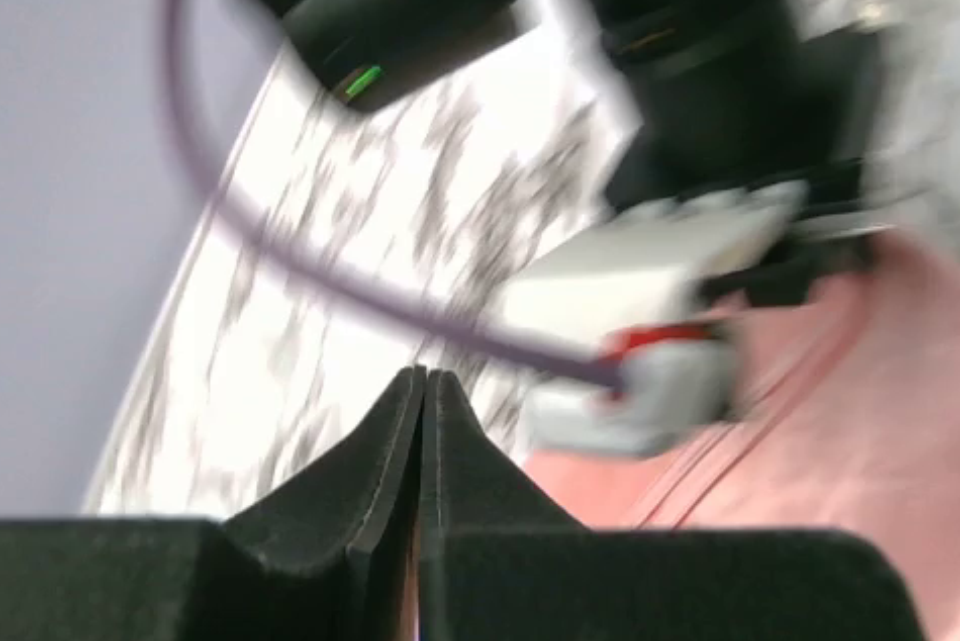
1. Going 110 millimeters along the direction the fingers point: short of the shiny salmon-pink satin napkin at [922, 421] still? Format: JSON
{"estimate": false}
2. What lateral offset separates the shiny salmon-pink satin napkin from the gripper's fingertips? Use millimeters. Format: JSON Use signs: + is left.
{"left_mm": -173}
